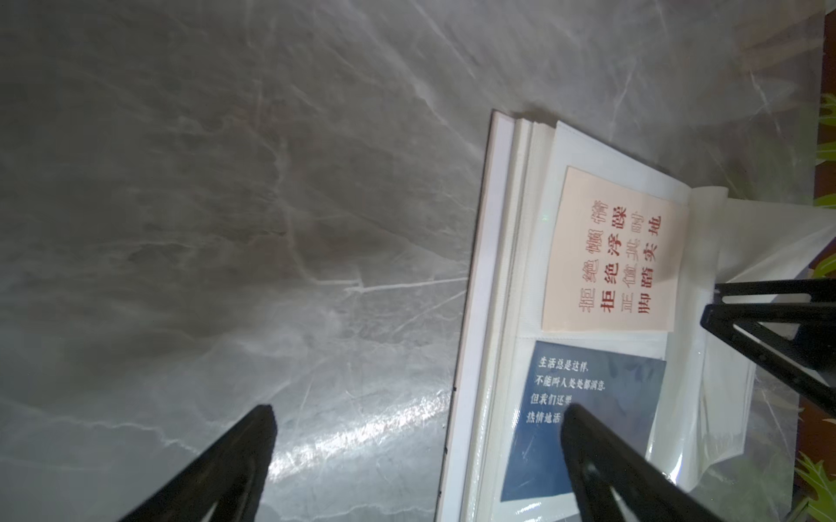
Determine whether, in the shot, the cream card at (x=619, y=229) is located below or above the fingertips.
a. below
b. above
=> b
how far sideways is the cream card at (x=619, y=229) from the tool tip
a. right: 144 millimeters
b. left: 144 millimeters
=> a
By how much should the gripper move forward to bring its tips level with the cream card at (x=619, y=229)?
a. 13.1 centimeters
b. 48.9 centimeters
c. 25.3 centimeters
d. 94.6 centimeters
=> a
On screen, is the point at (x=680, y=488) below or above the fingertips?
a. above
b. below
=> b
